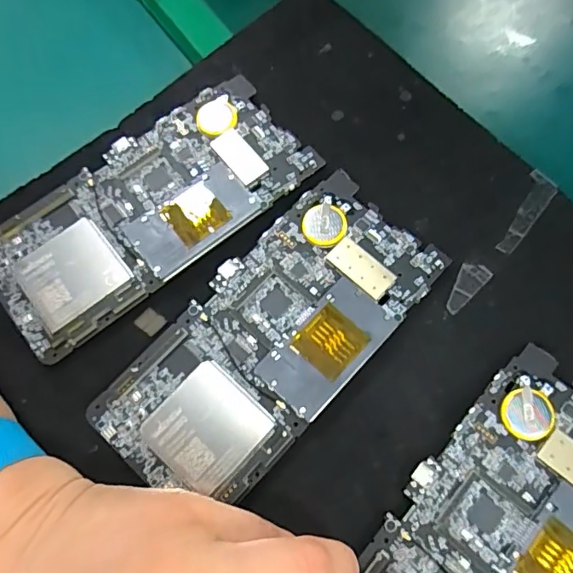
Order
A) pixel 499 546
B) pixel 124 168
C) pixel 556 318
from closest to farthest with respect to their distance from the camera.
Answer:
pixel 499 546 < pixel 556 318 < pixel 124 168

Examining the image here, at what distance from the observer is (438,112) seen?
0.258 metres

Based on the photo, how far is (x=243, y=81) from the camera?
10.50 inches

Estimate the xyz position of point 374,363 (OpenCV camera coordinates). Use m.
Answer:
(0.037, 0.033, 0.220)

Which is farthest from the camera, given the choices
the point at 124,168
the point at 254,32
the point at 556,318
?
the point at 254,32

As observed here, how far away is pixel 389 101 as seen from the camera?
26.1 cm

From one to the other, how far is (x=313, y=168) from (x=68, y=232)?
11.8cm

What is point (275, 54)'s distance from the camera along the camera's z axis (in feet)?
0.895

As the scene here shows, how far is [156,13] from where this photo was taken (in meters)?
0.313

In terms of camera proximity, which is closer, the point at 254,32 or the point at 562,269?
the point at 562,269

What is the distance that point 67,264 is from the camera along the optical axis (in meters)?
0.238

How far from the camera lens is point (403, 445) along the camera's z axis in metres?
0.212

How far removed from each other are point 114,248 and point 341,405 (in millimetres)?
125

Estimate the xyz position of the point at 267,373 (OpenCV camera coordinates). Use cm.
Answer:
(-0.8, 3.6, 21.6)

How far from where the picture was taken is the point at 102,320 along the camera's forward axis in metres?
0.231

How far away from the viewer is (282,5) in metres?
0.286

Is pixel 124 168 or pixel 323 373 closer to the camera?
pixel 323 373

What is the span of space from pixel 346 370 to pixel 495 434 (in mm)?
65

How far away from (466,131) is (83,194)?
18.7cm

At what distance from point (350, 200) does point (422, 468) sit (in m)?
0.121

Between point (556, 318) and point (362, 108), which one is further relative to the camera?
point (362, 108)

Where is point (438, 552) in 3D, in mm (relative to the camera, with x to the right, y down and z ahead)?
(58, 102, 195)

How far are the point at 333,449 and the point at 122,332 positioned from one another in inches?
4.19
